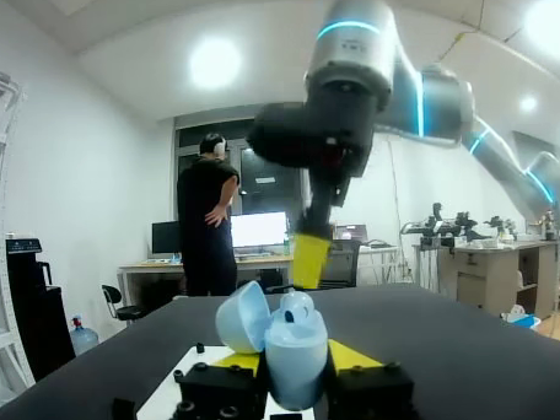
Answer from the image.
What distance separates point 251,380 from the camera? roughly 2.8 inches
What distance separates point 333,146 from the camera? roughly 7.8 inches
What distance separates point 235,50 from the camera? roughly 78.1 inches
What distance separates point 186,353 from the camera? roughly 12.0 inches
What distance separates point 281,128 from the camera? roughly 8.5 inches
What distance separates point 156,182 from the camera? roughly 114.5 inches
